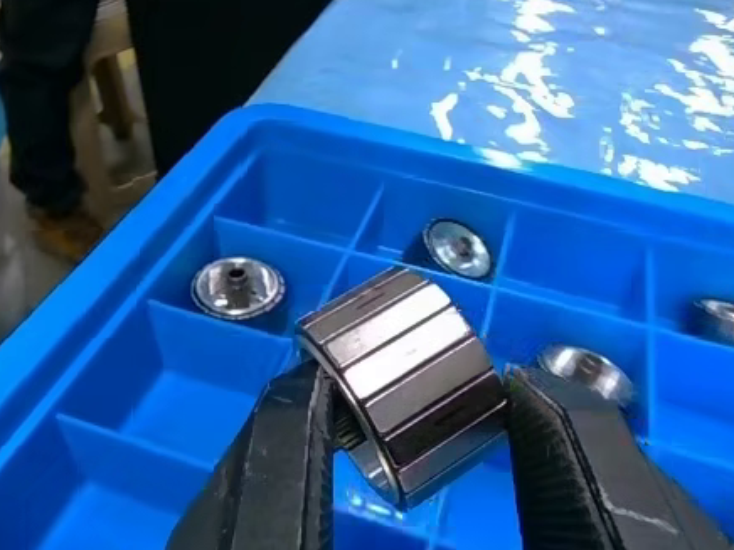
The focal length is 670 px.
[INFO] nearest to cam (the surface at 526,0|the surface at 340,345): the surface at 340,345
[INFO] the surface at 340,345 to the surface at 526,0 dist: 548 millimeters
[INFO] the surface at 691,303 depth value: 259 millimeters
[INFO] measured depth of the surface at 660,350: 226 millimeters
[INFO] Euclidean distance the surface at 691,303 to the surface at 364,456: 204 millimeters
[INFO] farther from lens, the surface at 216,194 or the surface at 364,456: the surface at 216,194
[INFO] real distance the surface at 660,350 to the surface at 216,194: 170 millimeters
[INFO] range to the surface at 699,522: 66 millimeters
